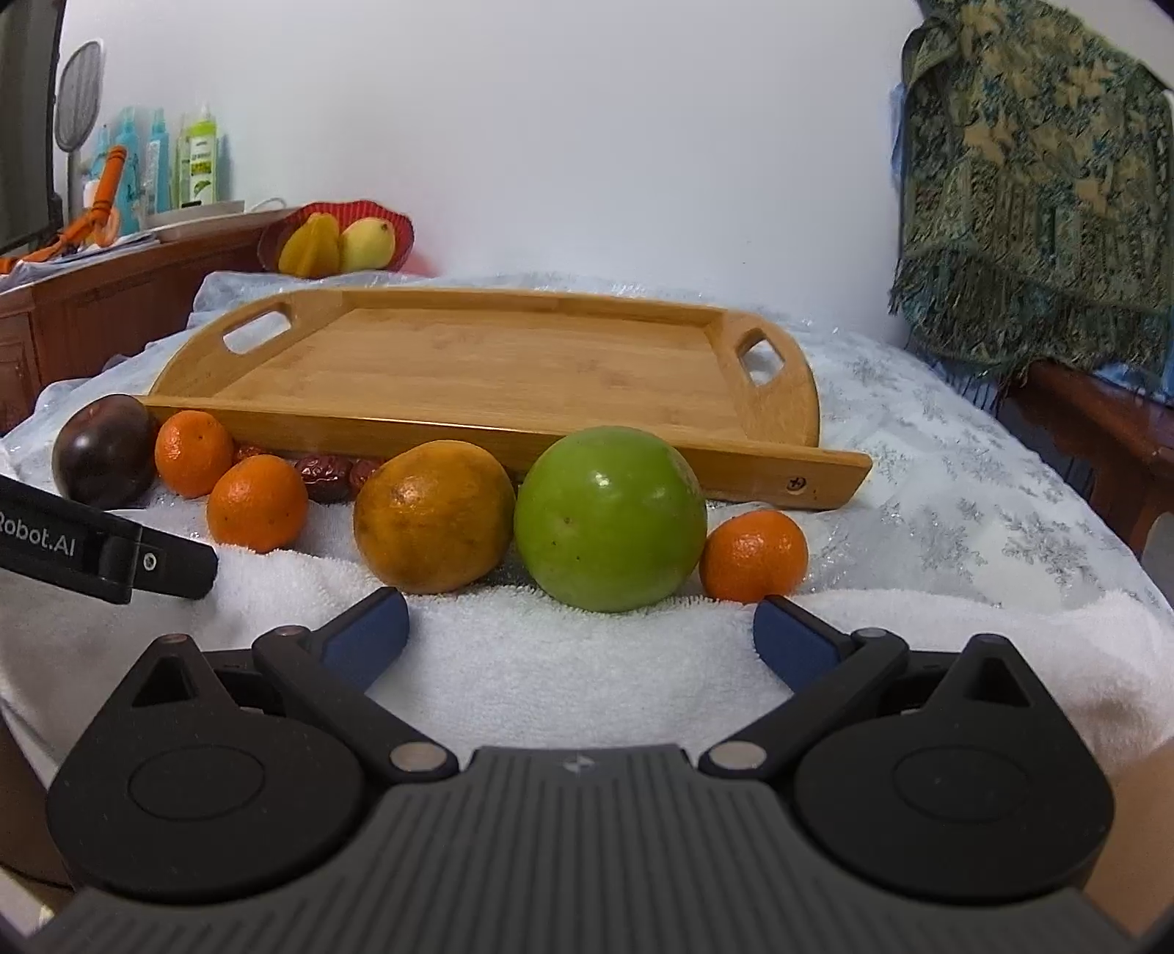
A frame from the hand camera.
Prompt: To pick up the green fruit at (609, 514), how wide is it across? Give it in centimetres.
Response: 5.3 centimetres

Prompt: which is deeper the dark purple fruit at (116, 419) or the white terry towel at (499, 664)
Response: The dark purple fruit

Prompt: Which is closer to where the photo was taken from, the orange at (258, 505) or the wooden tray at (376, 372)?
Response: The orange

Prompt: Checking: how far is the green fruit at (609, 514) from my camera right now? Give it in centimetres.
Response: 13.7 centimetres

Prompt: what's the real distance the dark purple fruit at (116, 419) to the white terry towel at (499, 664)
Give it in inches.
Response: 8.4 inches

